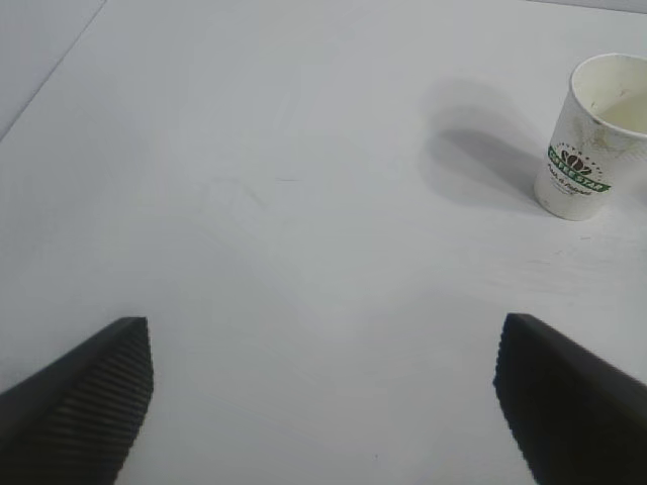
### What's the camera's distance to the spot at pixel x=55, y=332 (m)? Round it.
0.39 m

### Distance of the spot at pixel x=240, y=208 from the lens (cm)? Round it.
46 cm

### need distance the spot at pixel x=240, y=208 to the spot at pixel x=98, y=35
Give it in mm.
314 mm

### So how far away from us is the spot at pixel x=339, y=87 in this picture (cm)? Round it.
55 cm

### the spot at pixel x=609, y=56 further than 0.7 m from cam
No

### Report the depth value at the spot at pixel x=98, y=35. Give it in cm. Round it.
61 cm

